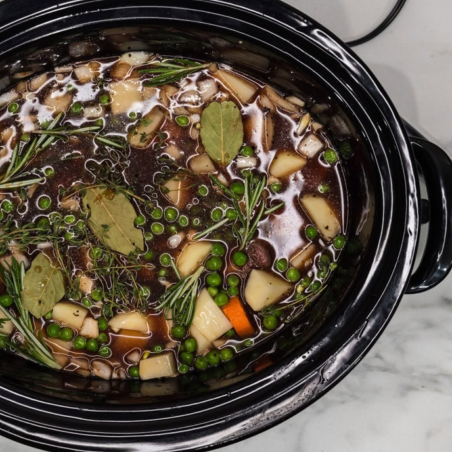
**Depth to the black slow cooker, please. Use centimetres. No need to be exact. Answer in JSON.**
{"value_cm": 56}

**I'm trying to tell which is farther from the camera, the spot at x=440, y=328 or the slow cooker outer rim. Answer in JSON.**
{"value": "spot at x=440, y=328"}

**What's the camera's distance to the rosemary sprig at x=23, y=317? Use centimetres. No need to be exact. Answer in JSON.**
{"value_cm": 61}

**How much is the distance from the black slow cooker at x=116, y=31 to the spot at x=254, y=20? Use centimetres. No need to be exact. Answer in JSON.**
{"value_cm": 9}

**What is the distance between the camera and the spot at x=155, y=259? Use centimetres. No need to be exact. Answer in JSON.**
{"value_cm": 61}

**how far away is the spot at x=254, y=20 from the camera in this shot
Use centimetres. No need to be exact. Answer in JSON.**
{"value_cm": 54}

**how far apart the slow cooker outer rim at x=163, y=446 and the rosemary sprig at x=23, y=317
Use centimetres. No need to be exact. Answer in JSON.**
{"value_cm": 14}

